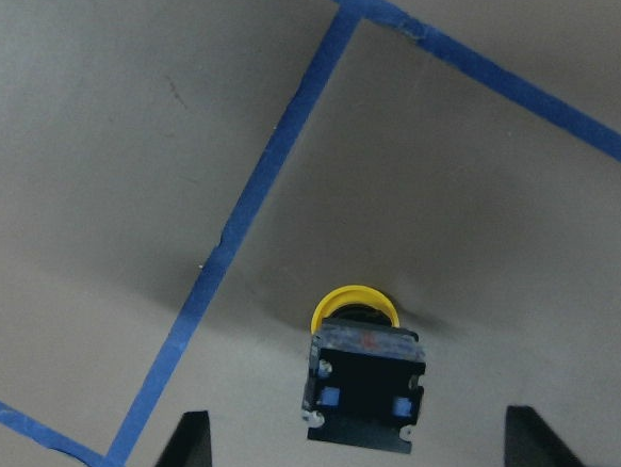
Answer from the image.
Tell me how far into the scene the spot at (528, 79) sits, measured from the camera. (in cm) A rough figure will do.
20
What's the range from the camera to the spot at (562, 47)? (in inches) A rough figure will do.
8
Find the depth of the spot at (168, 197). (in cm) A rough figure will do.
21
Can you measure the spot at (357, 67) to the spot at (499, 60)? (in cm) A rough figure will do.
6
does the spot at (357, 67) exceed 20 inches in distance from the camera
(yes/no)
no
